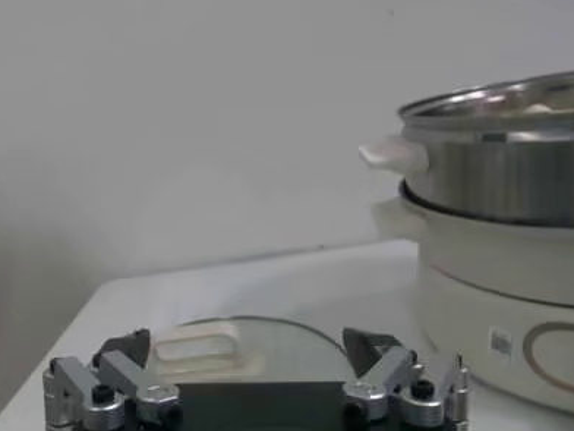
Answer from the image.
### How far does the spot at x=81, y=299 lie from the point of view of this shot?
Approx. 77.4 centimetres

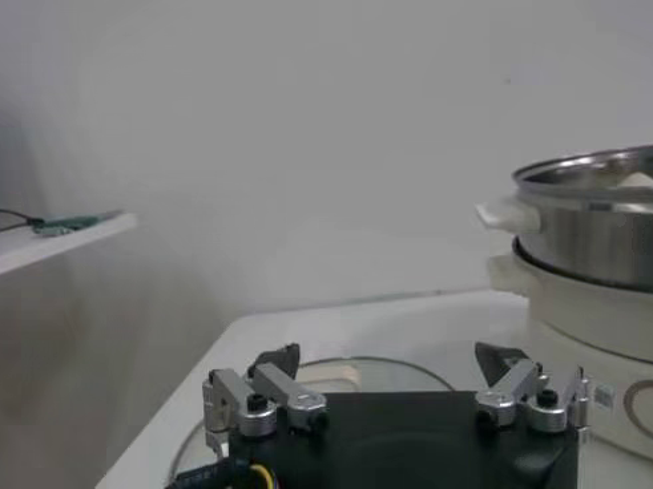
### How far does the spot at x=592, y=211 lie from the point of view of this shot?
Approx. 29.6 centimetres

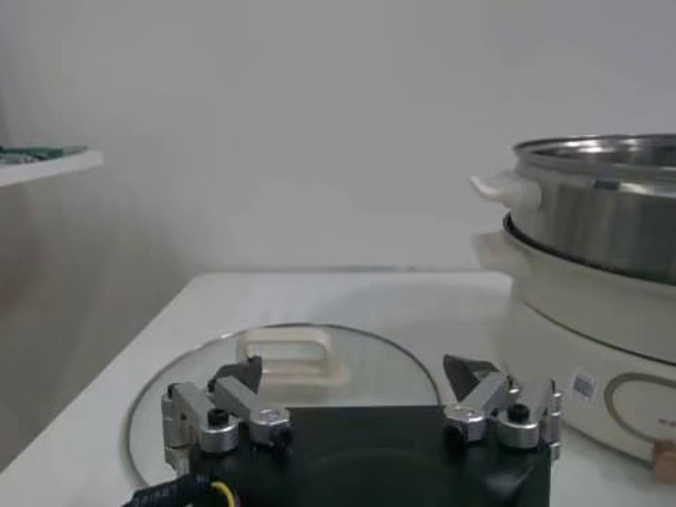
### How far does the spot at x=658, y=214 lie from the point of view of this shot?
Approx. 28.2 centimetres

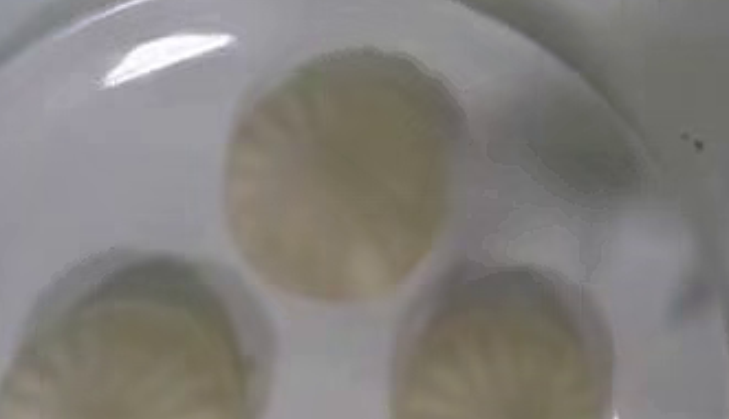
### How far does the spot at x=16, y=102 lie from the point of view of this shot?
Approx. 26.0 centimetres

